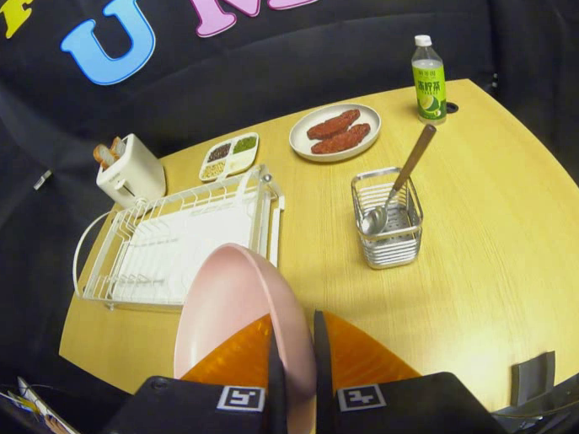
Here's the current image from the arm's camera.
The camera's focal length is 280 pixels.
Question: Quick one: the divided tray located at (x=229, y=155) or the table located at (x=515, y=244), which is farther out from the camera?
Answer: the divided tray

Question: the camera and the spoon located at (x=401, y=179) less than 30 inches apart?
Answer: yep

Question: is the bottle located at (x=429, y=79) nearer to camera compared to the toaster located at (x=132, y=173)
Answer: yep

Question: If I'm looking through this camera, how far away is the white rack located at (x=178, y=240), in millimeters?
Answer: 542 millimeters

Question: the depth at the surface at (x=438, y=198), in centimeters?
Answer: 38.3 centimeters

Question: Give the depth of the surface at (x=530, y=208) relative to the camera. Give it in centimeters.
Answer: 29.5 centimeters

